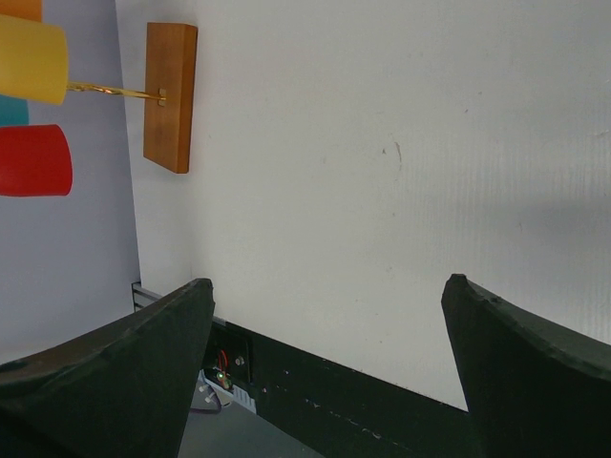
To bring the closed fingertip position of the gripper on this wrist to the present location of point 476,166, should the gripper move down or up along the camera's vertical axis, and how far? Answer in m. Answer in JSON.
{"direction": "up", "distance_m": 0.070}

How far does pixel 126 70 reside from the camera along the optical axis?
0.781 metres

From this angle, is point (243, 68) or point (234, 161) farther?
point (234, 161)

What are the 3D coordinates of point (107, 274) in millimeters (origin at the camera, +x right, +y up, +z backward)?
(-395, -91, -848)

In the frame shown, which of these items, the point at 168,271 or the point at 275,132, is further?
the point at 168,271

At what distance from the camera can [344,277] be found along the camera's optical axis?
44.4 cm

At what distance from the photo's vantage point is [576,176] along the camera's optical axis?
0.899ft

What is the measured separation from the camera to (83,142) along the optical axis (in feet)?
2.591

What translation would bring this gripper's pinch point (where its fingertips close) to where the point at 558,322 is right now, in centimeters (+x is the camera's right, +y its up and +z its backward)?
(18.0, -5.0, -14.3)

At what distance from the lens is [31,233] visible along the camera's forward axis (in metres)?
0.752

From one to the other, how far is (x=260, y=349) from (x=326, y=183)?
26.5 centimetres

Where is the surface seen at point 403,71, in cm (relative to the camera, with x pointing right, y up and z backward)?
(8.8, 14.1, -36.3)

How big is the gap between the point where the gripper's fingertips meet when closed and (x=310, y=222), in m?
0.324

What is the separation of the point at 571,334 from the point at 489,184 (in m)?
0.255

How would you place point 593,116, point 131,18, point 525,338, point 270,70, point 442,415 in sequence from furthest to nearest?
point 131,18 → point 270,70 → point 442,415 → point 593,116 → point 525,338

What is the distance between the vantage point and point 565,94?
0.273 metres

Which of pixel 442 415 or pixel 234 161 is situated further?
pixel 234 161

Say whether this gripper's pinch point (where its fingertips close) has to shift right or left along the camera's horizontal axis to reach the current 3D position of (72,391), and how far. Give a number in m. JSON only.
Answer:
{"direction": "left", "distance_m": 0.047}

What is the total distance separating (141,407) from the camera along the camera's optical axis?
9.4 centimetres

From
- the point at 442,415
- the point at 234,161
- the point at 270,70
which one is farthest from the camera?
the point at 234,161

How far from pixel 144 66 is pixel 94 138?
18.1cm

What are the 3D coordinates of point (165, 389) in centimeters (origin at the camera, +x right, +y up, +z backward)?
(-3.6, -4.1, -10.7)

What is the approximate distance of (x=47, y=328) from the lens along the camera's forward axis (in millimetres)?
787

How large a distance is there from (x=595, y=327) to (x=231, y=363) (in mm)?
492

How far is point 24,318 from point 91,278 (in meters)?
0.124

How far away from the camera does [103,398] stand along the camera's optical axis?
7.9cm

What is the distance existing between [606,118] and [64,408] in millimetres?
320
